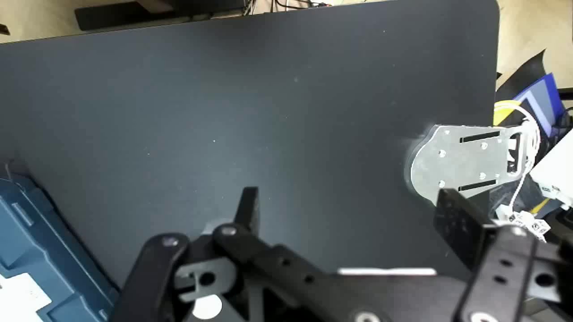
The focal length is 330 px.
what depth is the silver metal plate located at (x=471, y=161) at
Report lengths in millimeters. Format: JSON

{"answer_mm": 711}

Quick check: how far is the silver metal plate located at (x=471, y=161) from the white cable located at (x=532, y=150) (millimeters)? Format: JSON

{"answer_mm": 312}

